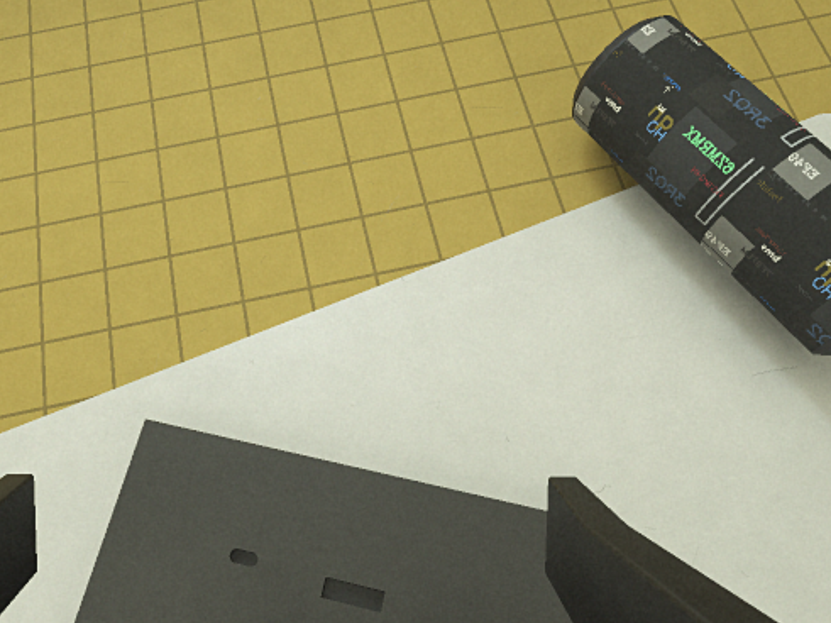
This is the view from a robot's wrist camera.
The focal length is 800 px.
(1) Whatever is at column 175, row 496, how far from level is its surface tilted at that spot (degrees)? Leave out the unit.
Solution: 0
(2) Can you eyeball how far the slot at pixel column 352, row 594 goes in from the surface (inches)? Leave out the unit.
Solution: 0.2
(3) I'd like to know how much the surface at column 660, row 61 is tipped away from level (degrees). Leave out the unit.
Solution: 12
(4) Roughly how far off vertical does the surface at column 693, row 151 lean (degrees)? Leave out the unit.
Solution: 44
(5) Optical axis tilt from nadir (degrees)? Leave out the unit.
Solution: 23
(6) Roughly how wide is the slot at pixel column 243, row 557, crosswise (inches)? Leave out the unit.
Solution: 0.2
